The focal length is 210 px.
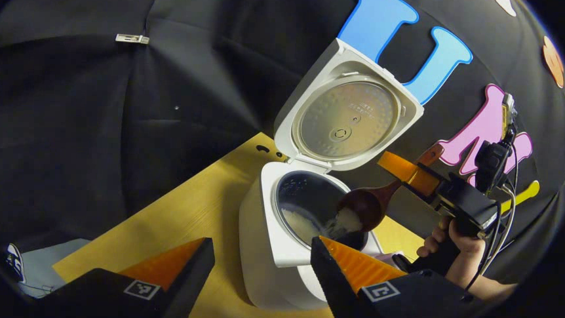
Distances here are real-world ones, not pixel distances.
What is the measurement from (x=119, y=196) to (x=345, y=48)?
2.748 feet

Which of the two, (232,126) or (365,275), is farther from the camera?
(232,126)

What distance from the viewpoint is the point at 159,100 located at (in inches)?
22.01

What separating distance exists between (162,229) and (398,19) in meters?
0.700

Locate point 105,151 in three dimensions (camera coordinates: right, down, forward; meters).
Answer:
(-0.529, -0.019, 0.470)

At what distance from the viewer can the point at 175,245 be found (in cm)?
29.8

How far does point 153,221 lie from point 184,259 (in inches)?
10.75

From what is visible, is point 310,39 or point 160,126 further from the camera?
point 160,126

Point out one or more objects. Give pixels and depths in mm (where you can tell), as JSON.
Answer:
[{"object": "white rice cooker", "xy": [274, 264], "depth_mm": 215}, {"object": "wooden spoon", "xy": [370, 205]}, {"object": "wooden worktop", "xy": [153, 231], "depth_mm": 294}]

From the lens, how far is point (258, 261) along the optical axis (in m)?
0.252

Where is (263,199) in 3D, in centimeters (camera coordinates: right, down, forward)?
(-2.6, 6.7, 29.8)

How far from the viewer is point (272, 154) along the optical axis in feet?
2.348

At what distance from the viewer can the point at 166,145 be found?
67.9 centimetres

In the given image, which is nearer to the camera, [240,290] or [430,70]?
[240,290]

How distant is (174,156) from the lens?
729 mm

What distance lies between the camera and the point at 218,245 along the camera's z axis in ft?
1.136

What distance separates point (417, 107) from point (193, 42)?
60.1 cm

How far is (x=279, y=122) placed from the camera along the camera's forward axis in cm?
33.6
